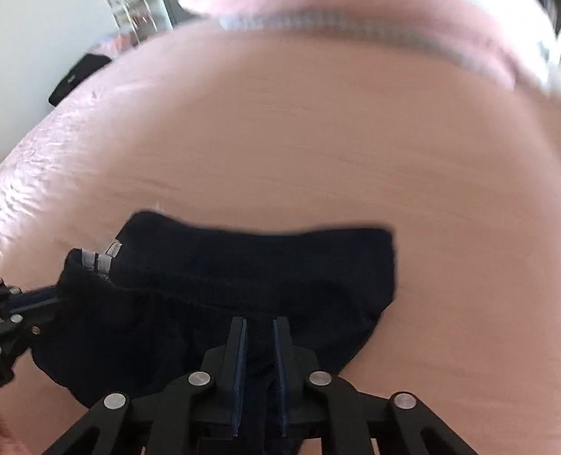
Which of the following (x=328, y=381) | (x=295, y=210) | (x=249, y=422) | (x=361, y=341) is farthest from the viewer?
(x=295, y=210)

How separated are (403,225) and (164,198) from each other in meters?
0.20

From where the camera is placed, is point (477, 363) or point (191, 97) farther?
point (191, 97)

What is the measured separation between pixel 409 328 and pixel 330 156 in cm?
16.0

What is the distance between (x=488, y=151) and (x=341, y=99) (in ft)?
0.61

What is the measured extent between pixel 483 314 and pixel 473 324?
1.1 centimetres

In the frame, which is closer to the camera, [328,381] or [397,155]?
[328,381]

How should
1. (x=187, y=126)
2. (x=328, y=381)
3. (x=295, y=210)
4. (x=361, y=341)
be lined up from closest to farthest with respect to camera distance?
(x=328, y=381) < (x=361, y=341) < (x=295, y=210) < (x=187, y=126)

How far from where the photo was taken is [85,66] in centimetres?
105.9

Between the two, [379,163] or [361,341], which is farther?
[379,163]

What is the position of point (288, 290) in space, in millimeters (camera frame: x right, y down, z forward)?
(5, 35, 151)

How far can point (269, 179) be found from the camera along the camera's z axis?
0.23 metres

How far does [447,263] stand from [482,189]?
0.324ft

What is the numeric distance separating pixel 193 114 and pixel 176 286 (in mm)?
252

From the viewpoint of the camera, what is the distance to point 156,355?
0.412 ft

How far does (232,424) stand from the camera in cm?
5.3

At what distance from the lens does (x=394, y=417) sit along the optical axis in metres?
0.05

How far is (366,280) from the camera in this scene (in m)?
0.15

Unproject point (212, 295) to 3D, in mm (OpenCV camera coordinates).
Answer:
(-37, 37, 145)

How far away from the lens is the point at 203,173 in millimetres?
249

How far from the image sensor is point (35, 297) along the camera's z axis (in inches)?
4.64

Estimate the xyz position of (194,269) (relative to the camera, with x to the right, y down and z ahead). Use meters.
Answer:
(-0.052, 0.025, 0.161)

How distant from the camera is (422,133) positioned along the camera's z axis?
0.26 meters
